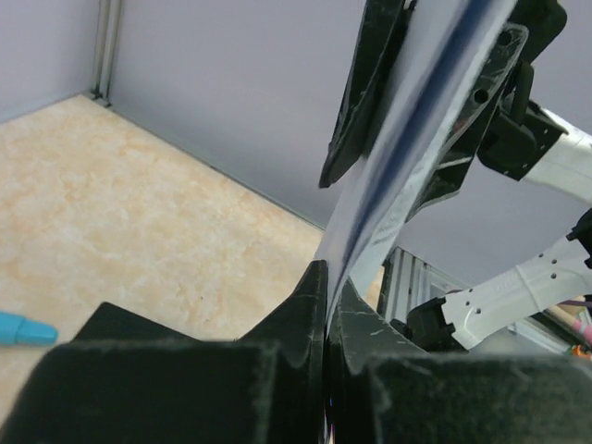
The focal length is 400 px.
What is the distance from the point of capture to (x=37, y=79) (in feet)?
2.386

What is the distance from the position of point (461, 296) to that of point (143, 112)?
75.1 cm

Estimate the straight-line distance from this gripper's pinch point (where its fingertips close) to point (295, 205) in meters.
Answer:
0.756

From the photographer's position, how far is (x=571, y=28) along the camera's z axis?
22.62 inches

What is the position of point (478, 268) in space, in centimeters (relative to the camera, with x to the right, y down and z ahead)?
(40.5, 10.3, 85.5)

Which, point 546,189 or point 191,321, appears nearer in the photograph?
point 191,321

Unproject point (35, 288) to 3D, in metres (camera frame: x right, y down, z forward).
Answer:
(-0.319, 0.081, 0.514)

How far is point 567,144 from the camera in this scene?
1.084ft

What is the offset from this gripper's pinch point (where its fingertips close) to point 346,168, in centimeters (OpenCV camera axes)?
(1.8, -5.0, 8.1)

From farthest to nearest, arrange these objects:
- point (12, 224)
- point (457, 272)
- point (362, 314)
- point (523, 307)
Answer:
point (457, 272) > point (12, 224) > point (523, 307) > point (362, 314)

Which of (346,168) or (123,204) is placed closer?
(346,168)

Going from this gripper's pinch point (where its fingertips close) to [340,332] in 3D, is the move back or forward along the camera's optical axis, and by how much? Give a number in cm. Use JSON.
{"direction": "back", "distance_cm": 6.5}

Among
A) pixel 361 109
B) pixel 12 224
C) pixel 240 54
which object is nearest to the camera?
pixel 361 109

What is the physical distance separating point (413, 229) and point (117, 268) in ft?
1.900

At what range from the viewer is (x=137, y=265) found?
59.3 centimetres

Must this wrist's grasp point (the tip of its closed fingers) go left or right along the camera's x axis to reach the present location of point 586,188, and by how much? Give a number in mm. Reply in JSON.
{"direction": "right", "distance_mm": 268}

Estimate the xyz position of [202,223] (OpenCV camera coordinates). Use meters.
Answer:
(-0.161, 0.002, 0.706)

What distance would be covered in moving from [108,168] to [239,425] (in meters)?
0.757

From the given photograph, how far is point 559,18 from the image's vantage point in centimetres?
27.8

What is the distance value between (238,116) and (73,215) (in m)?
0.370

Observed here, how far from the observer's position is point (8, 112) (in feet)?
2.306

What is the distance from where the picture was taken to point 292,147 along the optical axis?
0.836 m

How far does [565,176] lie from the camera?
350 mm

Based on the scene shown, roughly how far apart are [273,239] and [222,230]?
0.315 ft

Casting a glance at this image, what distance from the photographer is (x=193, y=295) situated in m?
0.594

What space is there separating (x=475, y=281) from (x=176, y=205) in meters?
0.656

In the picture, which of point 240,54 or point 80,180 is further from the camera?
point 240,54
